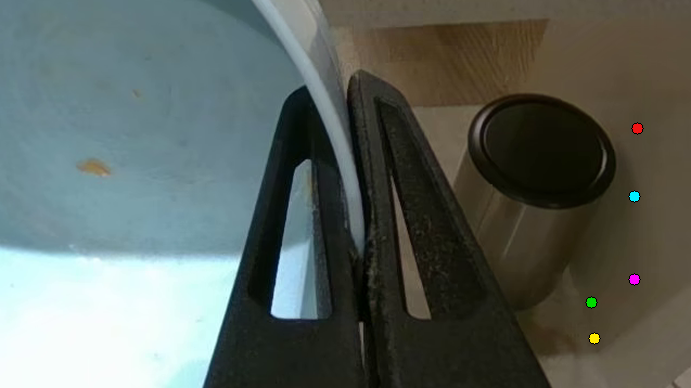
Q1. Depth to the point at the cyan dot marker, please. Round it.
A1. About 101cm

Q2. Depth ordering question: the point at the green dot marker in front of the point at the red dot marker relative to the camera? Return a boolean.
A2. False

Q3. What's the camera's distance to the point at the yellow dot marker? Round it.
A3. About 117cm

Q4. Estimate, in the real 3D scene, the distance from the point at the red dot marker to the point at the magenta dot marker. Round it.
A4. About 22cm

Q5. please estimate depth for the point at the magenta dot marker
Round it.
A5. About 104cm

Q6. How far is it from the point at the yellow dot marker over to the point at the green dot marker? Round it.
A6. About 6cm

